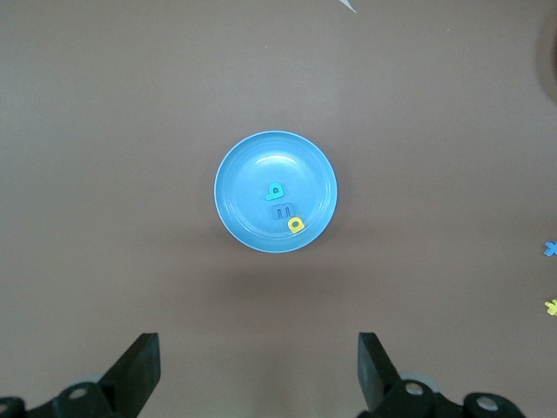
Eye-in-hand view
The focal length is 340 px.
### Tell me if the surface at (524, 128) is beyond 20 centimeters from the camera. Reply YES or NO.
YES

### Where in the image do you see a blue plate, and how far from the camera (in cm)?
(252, 165), 55 centimeters

